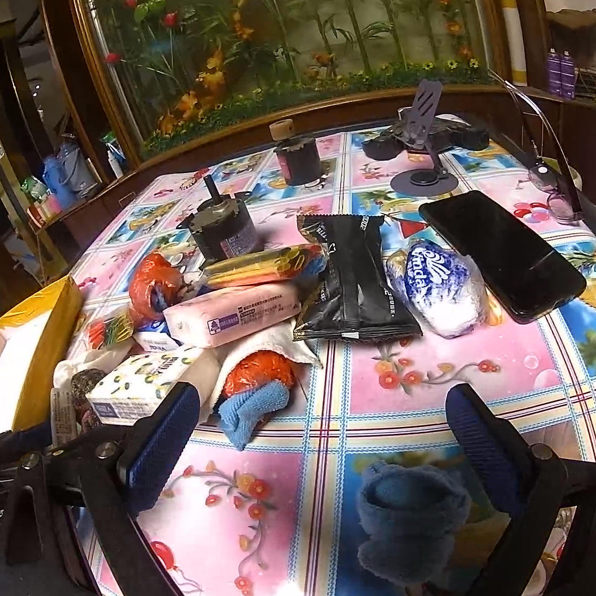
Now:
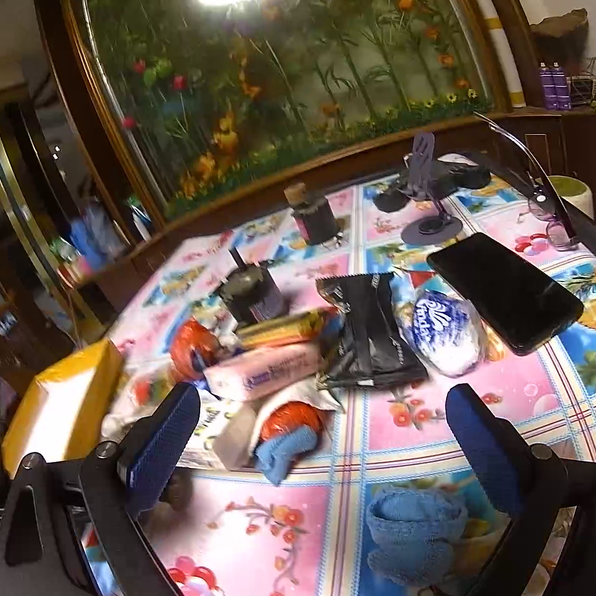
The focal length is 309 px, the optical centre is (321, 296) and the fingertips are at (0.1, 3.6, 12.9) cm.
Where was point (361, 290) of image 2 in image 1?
[348, 231]
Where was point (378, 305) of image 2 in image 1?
[367, 249]
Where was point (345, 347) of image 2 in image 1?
[328, 293]
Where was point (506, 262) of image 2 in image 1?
[507, 223]
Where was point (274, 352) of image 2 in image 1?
[244, 292]
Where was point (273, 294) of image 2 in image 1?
[247, 230]
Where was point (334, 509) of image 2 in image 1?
[308, 482]
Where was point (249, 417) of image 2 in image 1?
[211, 367]
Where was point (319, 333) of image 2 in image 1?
[298, 274]
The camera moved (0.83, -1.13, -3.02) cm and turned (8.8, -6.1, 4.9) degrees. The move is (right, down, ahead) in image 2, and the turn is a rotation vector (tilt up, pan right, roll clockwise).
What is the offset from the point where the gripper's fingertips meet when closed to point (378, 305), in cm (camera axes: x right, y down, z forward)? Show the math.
Same point in image 1: (367, 249)
Lens distortion: small
With the camera's turn undone = (367, 249) rotated by (-8.8, 6.1, -4.9) degrees = (398, 291)
Parallax in x = 398 - 378 = 20 px
Pixels from centre = 398 - 321 = 77 px
Depth = (focal length × move right - pixels from centre × move ahead) / parallax = (309 × 0.83 - 77 × (-3.02)) / 20 = (256.47 - (-232.54)) / 20 = 489.01 / 20 = 24.5 cm
Right of the camera = (x - centre x) × depth / focal length = (378 - 321) × 24.5 / 309 = 4.5 cm
Down from the camera = (y - centre y) × depth / focal length = (305 - 296) × 24.5 / 309 = 0.7 cm
Offset = (right, down, depth) - fingertips = (4.5, 0.7, 24.5) - (0.1, 3.6, 12.9) = (4.4, -2.9, 11.6) cm
Between the fingers? no
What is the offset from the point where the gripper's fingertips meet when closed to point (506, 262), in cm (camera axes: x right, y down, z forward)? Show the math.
Same point in image 1: (507, 223)
Lens distortion: large, but it has little effect on this depth
With the camera's turn undone = (507, 223) rotated by (-8.8, 6.1, -4.9) degrees = (543, 251)
Parallax in x = 543 - 506 = 37 px
Pixels from centre = 543 - 321 = 222 px
Depth = (focal length × move right - pixels from centre × move ahead) / parallax = (309 × 0.83 - 222 × (-3.02)) / 37 = (256.47 - (-670.44)) / 37 = 926.91 / 37 = 25.1 cm
Right of the camera ≈ 17.4 cm
Down from the camera ≈ -3.2 cm
Offset = (right, down, depth) - fingertips = (17.4, -3.2, 25.1) - (0.1, 3.6, 12.9) = (17.3, -6.8, 12.2) cm
Between the fingers? no
